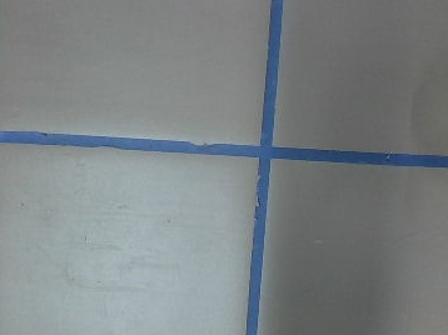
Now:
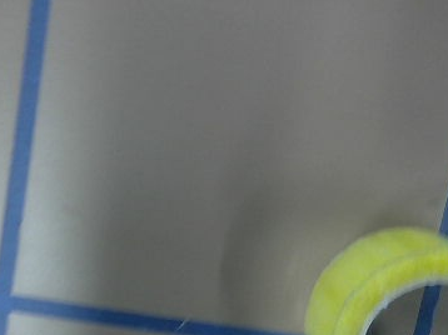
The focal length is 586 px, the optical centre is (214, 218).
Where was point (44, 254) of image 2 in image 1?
[291, 117]
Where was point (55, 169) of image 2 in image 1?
[296, 58]
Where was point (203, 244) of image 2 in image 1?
[398, 98]
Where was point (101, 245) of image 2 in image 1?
[329, 107]
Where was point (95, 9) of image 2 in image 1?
out of view
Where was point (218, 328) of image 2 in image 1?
[412, 157]
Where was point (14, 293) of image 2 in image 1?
[273, 146]
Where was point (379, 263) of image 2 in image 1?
out of view
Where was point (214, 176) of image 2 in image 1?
[402, 50]
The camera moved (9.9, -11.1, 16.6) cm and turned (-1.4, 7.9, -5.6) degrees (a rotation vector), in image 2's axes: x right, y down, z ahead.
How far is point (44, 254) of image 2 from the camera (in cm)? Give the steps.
Match in image 1: (291, 117)
Lens distortion: small
Corrected for the turn = (291, 117) rotated by (1.4, -7.9, 5.6) degrees = (220, 107)
Disparity in x = 220 − 44 = 176 px
Pixels from centre = 220 − 214 = 6 px
Depth = (focal length × move right − pixels from centre × move ahead) / disparity = (586 × 9.9 − 6 × 16.6) / 176 = (5801.4 − 99.6) / 176 = 5701.8 / 176 = 32.4 cm
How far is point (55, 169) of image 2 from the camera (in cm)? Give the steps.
Match in image 1: (296, 58)
Lens distortion: small
Corrected for the turn = (296, 58) rotated by (1.4, -7.9, 5.6) degrees = (231, 49)
Disparity in x = 231 − 55 = 176 px
Pixels from centre = 231 − 214 = 17 px
Depth = (focal length × move right − pixels from centre × move ahead) / disparity = (586 × 9.9 − 17 × 16.6) / 176 = (5801.4 − 282.2) / 176 = 5519.2 / 176 = 31.4 cm
